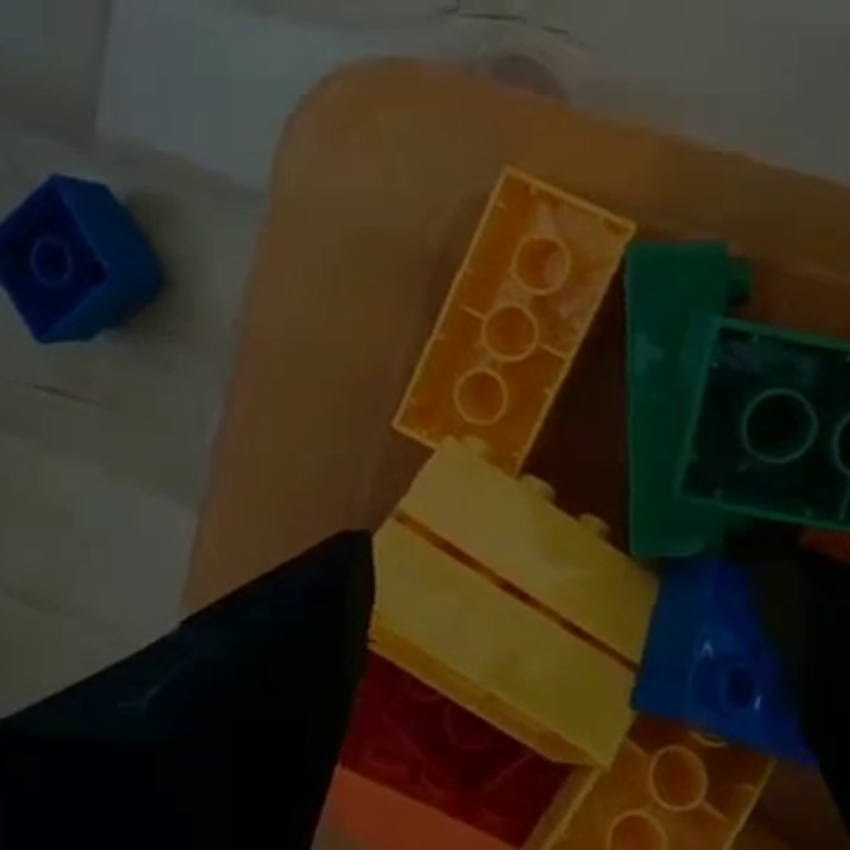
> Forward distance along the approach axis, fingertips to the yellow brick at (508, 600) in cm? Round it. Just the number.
4
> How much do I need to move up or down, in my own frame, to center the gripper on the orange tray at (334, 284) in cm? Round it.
up 2
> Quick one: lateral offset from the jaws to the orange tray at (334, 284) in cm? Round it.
left 6
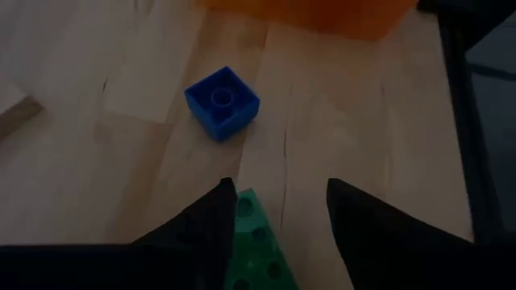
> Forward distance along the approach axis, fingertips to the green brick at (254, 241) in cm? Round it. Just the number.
1
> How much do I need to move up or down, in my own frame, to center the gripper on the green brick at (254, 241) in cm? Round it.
down 3
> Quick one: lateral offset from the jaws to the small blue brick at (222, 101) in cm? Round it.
left 3
